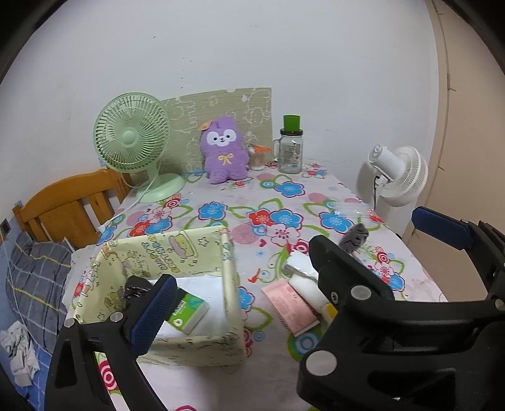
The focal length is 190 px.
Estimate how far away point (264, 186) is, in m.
0.541
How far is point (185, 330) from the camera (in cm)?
19.8
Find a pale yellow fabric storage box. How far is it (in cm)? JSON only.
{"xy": [195, 251], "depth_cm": 25.8}
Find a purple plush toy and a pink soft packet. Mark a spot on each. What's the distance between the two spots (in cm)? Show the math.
Purple plush toy: pixel (227, 159), depth ≈ 54.9 cm
Pink soft packet: pixel (292, 309), depth ≈ 24.2 cm
Difference across the image ≈ 32.9 cm
Depth difference = 54.9 - 24.2 = 30.7 cm
Distance = sqrt(difference across the image^2 + depth difference^2) = sqrt(32.9^2 + 30.7^2) = 45.0 cm
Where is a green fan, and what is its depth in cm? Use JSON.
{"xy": [132, 127], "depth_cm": 35.3}
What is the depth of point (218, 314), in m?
0.241
